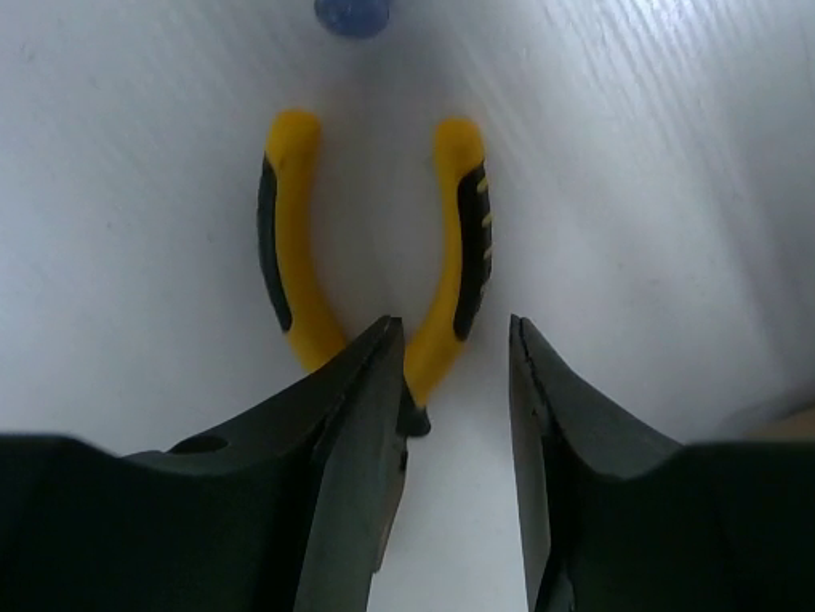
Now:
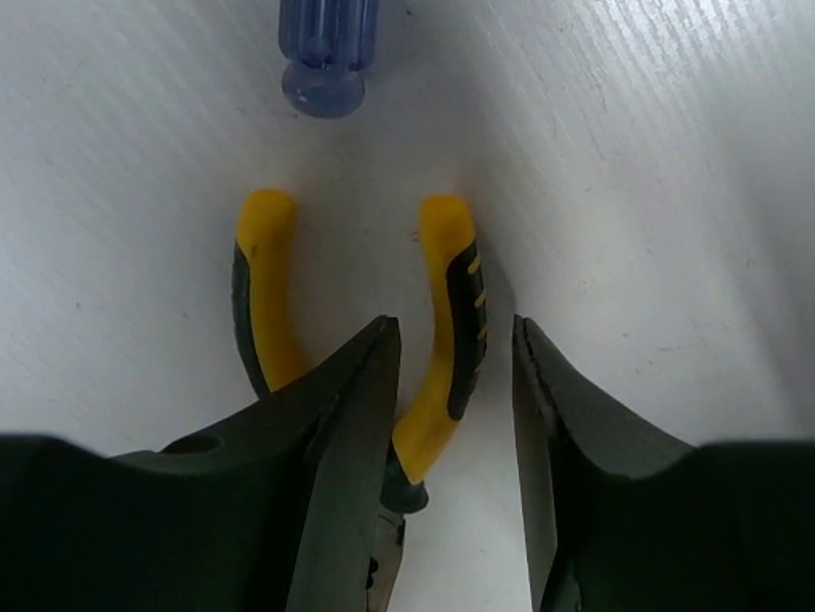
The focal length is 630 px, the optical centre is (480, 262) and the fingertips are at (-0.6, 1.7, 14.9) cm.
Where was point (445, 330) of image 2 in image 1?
[454, 250]
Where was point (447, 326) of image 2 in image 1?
[456, 245]
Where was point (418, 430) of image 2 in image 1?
[425, 352]
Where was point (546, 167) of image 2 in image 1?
[551, 95]
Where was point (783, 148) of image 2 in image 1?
[766, 86]
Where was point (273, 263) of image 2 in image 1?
[297, 177]
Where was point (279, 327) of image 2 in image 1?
[300, 243]
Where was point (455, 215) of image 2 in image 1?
[466, 138]
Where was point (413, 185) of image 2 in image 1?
[429, 106]
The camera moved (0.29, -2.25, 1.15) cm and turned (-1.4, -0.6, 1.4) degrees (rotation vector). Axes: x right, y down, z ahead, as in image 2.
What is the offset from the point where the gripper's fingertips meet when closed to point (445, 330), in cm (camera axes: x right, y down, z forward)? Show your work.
Match in image 1: (454, 250)
Lens distortion: small
Corrected for the turn = (454, 250) rotated by (1.4, 0.6, -1.4) degrees = (460, 235)
Parallax in y = 235 - 330 = -95 px
Pixels from centre = 235 - 262 = -27 px
Depth = (focal length * move down - pixels from centre * move ahead) / parallax = (630 * (-2.25) - (-27) * 1.15) / (-95) = (-1417.5 - (-31.05)) / (-95) = -1386.45 / (-95) = 14.6 cm
Right of the camera = (x - centre x) * depth / focal length = (445 - 480) * 14.6 / 630 = -0.8 cm
Down from the camera = (y - centre y) * depth / focal length = (330 - 262) * 14.6 / 630 = 1.6 cm
Offset = (right, down, depth) - fingertips = (-0.8, 1.6, 14.6) - (-0.6, 1.7, 14.9) = (-0.2, -0.1, -0.3) cm
Between the fingers? yes
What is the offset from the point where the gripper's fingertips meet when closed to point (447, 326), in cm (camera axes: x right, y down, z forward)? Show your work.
Match in image 1: (456, 245)
Lens distortion: small
Corrected for the turn = (456, 245) rotated by (1.4, 0.6, -1.4) degrees = (462, 230)
Parallax in y = 230 - 326 = -96 px
Pixels from centre = 230 - 262 = -32 px
Depth = (focal length * move down - pixels from centre * move ahead) / parallax = (630 * (-2.25) - (-32) * 1.15) / (-96) = (-1417.5 - (-36.8)) / (-96) = -1380.7 / (-96) = 14.4 cm
Right of the camera = (x - centre x) * depth / focal length = (447 - 480) * 14.4 / 630 = -0.8 cm
Down from the camera = (y - centre y) * depth / focal length = (326 - 262) * 14.4 / 630 = 1.5 cm
Offset = (right, down, depth) - fingertips = (-0.8, 1.5, 14.4) - (-0.6, 1.7, 14.9) = (-0.2, -0.2, -0.5) cm
Between the fingers? yes
